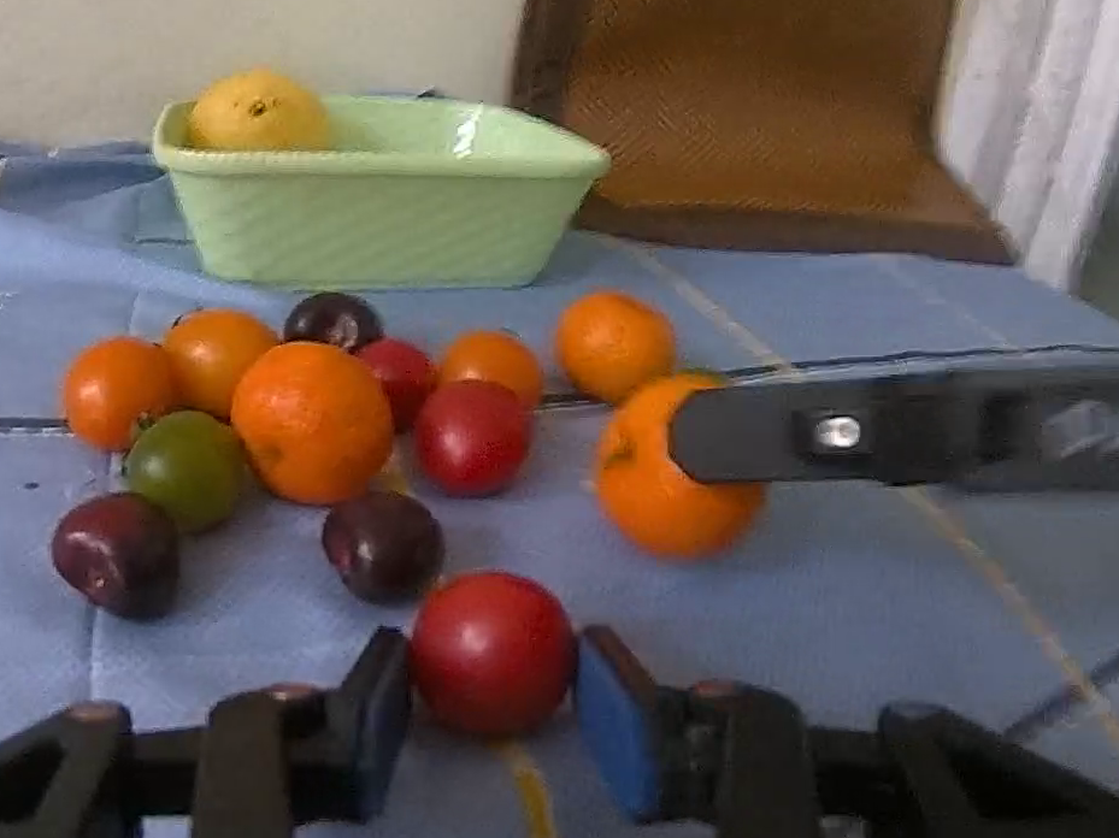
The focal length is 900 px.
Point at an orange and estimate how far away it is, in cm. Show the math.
Pixel: (312, 409)
Opposite edges: (248, 455), (381, 386)
Span in pixels = sqrt((381 - 248)^2 + (455 - 386)^2) = 150 px
Real span ≈ 3.4 cm
Distance from the camera = focal length * real span / span in pixels = 900 * 3.4 / 150 = 20.4 cm
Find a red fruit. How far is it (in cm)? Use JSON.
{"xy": [493, 648], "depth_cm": 13.8}
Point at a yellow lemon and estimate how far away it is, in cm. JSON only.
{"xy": [258, 111], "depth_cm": 36.5}
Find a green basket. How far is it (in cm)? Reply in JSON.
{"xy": [425, 192], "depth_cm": 30.2}
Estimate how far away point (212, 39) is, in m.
0.425
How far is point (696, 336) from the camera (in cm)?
32.9
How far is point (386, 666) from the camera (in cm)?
12.8
